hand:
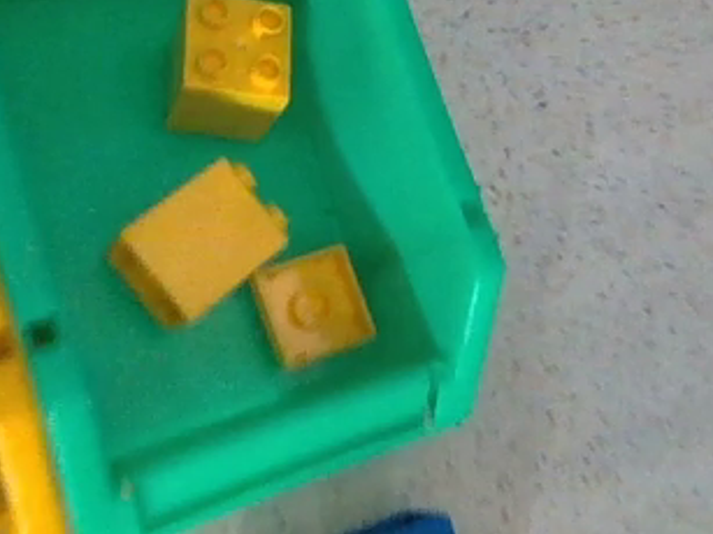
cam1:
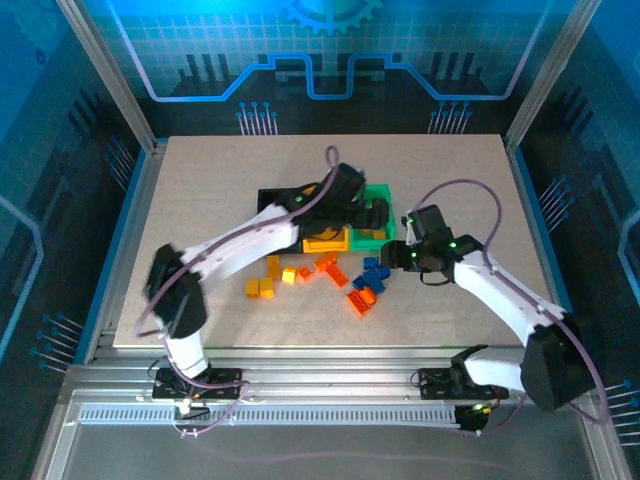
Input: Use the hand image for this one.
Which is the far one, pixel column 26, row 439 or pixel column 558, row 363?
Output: pixel column 558, row 363
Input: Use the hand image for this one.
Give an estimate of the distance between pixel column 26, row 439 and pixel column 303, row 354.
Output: 10.4 cm
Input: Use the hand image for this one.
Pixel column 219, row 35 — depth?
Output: 26.9 cm
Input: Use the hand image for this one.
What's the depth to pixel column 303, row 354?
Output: 28.9 cm
